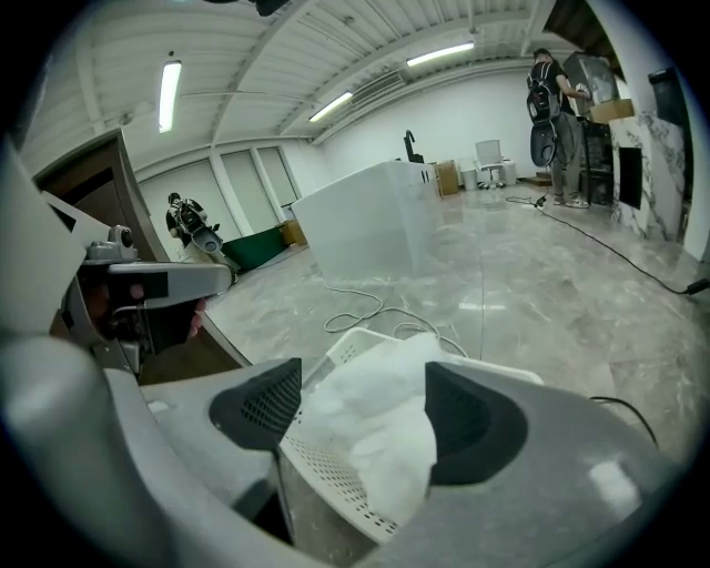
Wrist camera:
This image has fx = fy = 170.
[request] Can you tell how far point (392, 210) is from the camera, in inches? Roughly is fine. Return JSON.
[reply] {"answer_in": 28}
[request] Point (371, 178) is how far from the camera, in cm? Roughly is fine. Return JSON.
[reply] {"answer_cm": 67}
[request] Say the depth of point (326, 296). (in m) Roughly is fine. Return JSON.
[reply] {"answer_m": 0.99}
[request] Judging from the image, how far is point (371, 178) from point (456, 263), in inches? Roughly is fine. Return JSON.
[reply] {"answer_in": 24}
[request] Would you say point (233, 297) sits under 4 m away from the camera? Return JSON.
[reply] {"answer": true}
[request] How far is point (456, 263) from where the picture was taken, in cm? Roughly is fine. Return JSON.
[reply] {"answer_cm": 82}
